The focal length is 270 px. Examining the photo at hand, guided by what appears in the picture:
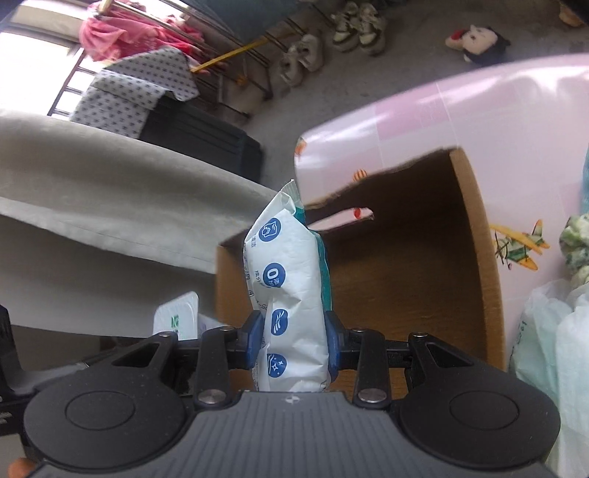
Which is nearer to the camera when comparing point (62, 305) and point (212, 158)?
point (62, 305)

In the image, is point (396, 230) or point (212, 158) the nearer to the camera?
point (396, 230)

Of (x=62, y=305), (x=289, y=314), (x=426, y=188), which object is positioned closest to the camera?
(x=289, y=314)

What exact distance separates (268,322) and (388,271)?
20.5 centimetres

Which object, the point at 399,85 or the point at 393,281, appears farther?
the point at 399,85

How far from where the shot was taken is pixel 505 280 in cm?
19.5

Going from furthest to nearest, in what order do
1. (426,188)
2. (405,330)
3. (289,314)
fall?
(405,330), (426,188), (289,314)

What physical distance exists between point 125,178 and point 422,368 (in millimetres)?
694

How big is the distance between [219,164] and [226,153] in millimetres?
71

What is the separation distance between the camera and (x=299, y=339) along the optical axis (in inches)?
4.33

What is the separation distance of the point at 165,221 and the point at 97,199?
0.615ft

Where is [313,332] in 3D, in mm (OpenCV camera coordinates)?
(9, 33, 111)

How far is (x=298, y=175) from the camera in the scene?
0.395m

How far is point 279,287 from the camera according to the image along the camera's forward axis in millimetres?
120

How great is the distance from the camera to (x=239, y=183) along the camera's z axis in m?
0.805

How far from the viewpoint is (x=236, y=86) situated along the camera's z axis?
1254 mm

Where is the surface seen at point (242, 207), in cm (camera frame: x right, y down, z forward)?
(-15.1, -13.6, 81.8)

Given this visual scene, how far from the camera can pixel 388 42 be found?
0.777 m

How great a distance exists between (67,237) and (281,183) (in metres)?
0.771

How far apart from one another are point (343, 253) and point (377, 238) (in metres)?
0.050

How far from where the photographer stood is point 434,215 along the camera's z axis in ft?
0.831

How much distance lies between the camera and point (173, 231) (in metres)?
0.635

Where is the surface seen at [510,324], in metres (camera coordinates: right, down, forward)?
(0.196, 0.064, 0.185)
